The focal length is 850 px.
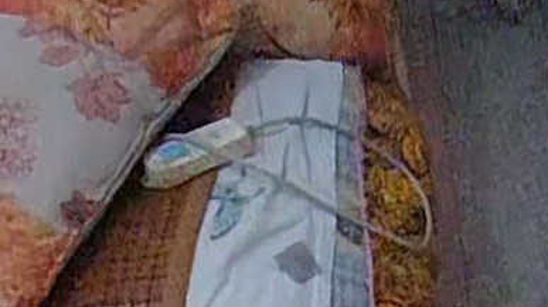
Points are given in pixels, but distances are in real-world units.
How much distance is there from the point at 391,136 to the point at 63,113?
44.5 cm

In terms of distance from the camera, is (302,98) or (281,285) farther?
(302,98)

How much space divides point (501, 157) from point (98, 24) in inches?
24.40

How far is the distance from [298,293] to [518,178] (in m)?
0.47

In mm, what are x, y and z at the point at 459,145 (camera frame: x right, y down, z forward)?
(266, -12, 1217)

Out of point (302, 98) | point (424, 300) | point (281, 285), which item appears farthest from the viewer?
point (302, 98)

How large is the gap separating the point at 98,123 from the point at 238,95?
21.4cm

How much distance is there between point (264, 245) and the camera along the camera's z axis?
91.4 cm

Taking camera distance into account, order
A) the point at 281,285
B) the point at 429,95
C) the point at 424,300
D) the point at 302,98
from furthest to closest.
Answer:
the point at 429,95
the point at 302,98
the point at 424,300
the point at 281,285

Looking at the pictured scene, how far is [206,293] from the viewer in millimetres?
868

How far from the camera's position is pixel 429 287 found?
1.01 metres

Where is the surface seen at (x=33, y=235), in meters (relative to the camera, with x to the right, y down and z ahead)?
(-0.244, 0.083, 0.870)

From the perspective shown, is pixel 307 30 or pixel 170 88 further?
pixel 307 30

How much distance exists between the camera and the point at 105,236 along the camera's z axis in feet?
3.01

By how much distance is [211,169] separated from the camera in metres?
1.00

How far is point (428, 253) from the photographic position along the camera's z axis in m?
1.04

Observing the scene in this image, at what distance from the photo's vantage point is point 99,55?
3.209 feet

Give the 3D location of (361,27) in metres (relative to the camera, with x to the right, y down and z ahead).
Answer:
(0.124, -0.178, 1.208)

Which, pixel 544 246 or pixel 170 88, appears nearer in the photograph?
pixel 170 88

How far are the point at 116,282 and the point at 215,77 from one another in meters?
0.29

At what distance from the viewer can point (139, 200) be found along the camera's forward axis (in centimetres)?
94.9

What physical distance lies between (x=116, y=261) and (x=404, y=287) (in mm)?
325

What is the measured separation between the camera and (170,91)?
997mm
